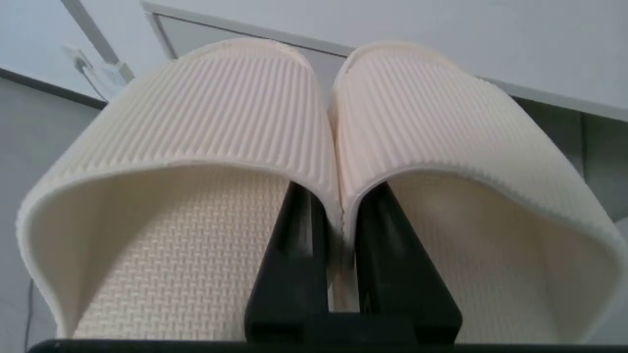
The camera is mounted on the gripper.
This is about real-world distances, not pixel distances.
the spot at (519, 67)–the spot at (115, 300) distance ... 333 mm.
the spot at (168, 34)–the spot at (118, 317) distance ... 315 mm.
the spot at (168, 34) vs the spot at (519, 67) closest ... The spot at (519, 67).
